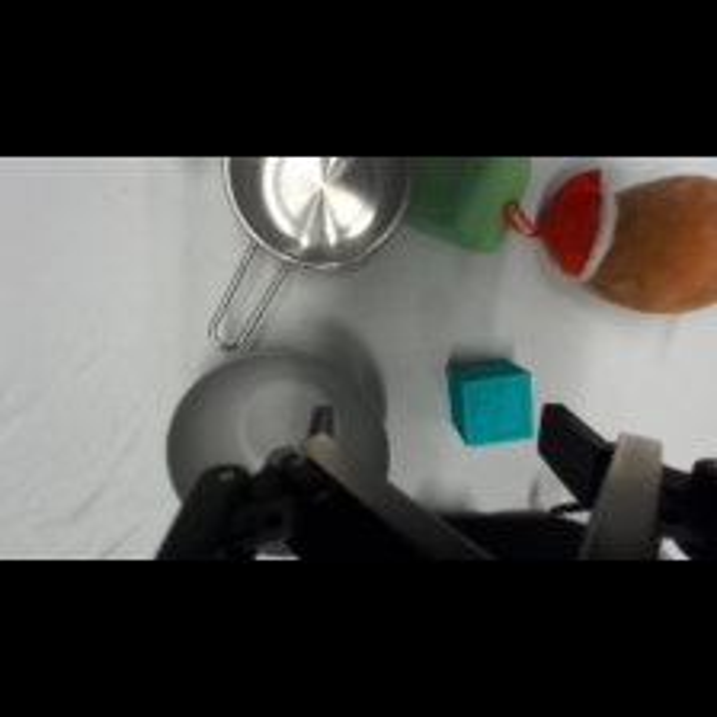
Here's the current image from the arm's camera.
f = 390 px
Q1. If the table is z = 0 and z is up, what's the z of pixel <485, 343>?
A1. 0mm

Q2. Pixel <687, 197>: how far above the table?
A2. 83mm

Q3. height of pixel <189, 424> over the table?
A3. 42mm

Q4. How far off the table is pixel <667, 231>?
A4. 80mm

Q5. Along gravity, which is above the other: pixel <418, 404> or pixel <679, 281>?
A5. pixel <679, 281>

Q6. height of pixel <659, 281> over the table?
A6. 70mm

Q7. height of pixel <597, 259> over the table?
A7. 60mm

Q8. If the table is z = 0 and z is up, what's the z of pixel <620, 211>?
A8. 54mm

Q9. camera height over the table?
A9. 342mm

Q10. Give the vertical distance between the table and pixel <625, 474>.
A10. 258mm

